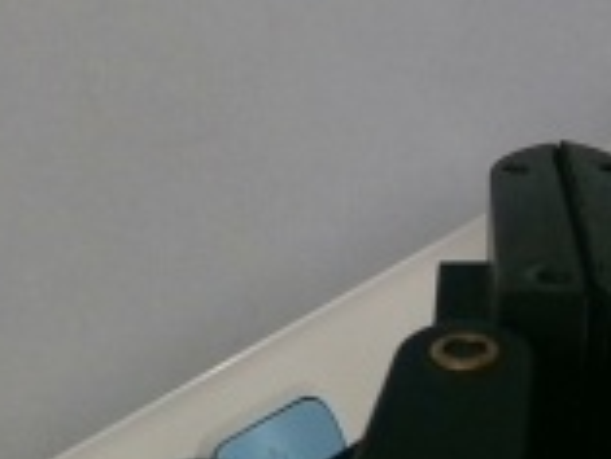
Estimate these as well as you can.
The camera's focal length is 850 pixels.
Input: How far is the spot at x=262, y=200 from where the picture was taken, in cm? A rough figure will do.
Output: 16 cm.
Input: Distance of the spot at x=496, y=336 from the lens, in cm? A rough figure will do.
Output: 7 cm.
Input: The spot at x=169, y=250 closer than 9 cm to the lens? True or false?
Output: False.
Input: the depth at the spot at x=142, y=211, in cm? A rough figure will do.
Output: 16 cm.
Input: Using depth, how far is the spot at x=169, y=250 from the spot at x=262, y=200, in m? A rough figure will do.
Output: 0.02 m.
